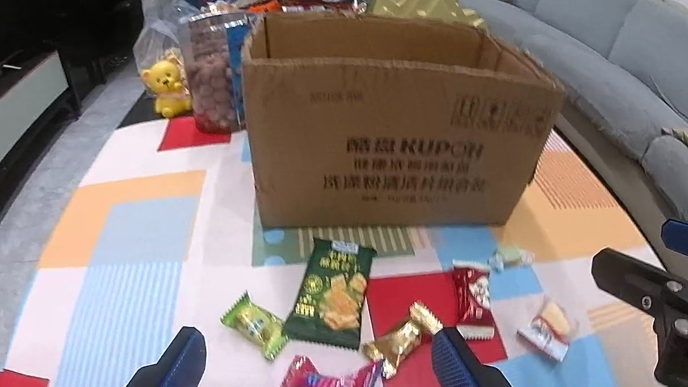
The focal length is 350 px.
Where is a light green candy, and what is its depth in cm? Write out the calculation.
Position in the image: (255, 324)
Edges: (232, 305), (283, 347)
Size in pixels = sqrt((283 - 232)^2 + (347 - 305)^2) = 66 px
Actual size: about 4.4 cm
Distance from the camera = focal length * actual size / size in pixels = 350 * 4.4 / 66 = 23.3 cm
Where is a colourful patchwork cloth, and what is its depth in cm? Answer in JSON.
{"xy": [124, 228], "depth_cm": 30.2}
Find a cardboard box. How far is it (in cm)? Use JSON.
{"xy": [397, 137], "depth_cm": 22.6}
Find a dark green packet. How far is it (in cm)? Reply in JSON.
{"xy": [330, 296], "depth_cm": 24.3}
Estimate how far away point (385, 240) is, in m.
0.292
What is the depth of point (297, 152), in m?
0.236
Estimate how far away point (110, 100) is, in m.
1.474
